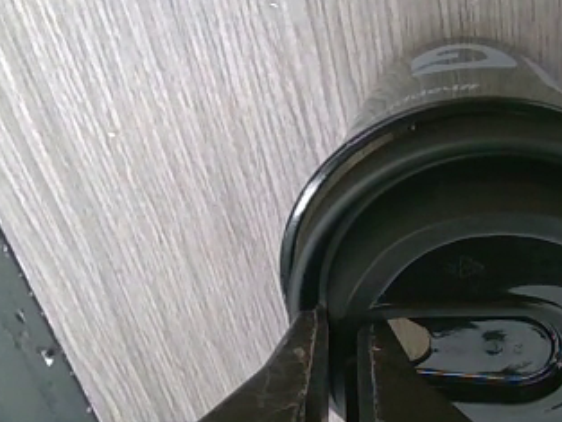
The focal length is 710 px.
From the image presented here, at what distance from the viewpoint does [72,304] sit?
30.2 cm

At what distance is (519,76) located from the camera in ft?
0.539

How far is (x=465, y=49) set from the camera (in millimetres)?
202

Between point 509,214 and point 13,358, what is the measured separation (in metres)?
0.266

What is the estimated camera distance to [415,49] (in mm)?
223

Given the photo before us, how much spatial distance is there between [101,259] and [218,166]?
0.221ft

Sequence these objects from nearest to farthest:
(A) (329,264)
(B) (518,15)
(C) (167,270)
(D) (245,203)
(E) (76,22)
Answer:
(A) (329,264), (B) (518,15), (E) (76,22), (D) (245,203), (C) (167,270)

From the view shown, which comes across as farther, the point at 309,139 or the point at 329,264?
the point at 309,139

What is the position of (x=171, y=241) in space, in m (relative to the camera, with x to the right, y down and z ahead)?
(-0.042, 0.012, 0.278)

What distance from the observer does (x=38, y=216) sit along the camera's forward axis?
28.0cm

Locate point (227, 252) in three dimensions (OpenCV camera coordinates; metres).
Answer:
(-0.020, 0.016, 0.276)

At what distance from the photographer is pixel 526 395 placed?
0.141m

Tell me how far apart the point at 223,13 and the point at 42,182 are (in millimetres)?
98

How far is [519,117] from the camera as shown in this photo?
0.129 m

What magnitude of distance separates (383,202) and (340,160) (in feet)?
0.045

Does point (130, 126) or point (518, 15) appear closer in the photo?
point (518, 15)

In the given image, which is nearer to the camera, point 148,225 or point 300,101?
point 300,101

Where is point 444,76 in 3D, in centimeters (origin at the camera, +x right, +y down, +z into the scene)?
(3.9, -3.2, 16.7)

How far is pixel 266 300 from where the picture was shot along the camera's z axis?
0.286m

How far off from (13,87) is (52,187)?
0.040 m

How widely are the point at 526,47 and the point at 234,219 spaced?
0.121 metres

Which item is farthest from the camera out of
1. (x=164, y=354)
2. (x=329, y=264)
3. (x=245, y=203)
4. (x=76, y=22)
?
(x=164, y=354)

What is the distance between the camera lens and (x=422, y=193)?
0.129 meters
